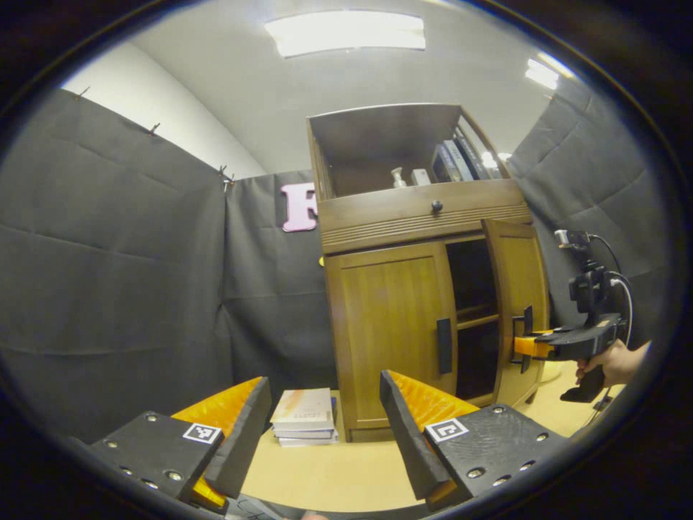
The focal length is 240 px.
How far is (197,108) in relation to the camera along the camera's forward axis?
140.2 centimetres

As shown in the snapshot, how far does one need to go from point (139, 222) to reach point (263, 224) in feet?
2.127

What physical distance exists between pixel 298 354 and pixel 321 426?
0.604 meters

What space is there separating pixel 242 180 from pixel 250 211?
28.2 centimetres

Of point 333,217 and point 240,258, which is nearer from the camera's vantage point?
point 333,217

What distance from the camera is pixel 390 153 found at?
0.910m

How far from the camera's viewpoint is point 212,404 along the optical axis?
0.087 meters

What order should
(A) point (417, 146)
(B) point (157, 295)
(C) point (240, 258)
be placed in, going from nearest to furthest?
(B) point (157, 295)
(A) point (417, 146)
(C) point (240, 258)

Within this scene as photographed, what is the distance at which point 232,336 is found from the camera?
39.13 inches

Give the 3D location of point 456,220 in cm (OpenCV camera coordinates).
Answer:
(26.5, -10.6, 50.3)

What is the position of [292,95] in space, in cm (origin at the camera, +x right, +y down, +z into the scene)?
(-48.2, -192.2, 175.4)

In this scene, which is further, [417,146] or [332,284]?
[417,146]

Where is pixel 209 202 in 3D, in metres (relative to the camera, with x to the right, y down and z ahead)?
(-0.752, -0.371, 1.088)

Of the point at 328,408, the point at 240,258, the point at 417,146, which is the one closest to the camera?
the point at 328,408

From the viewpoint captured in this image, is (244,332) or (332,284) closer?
(332,284)

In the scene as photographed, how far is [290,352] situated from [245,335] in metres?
0.244

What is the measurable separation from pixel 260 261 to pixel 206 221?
389 mm

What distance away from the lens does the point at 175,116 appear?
1.118 meters

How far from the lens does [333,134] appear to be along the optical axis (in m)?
0.797

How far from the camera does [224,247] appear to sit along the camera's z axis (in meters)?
1.123

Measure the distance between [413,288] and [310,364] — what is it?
779 mm

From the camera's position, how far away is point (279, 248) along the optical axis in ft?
3.676

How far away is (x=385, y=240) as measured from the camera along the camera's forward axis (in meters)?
0.525
